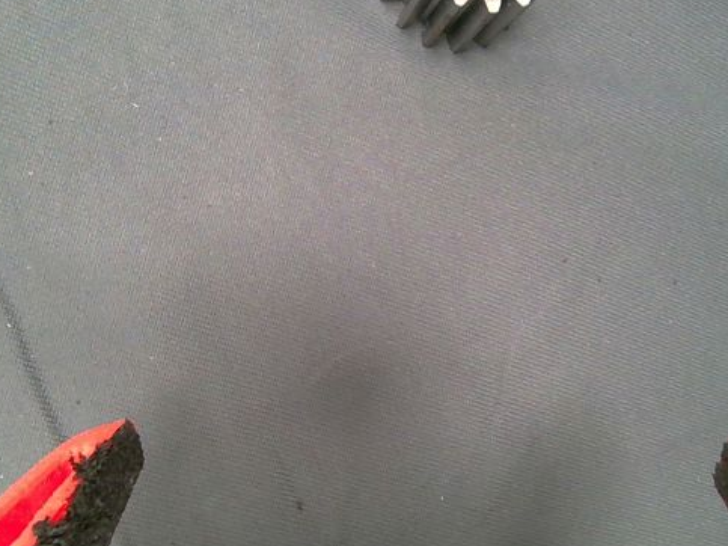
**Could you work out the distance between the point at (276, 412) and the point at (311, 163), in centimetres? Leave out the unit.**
6.4

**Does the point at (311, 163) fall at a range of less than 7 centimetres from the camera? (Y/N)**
N

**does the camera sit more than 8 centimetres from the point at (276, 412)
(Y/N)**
Y

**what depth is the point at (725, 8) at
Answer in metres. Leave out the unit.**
0.179

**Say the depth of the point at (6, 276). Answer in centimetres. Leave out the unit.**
13.6

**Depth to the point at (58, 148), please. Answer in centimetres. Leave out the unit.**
13.9

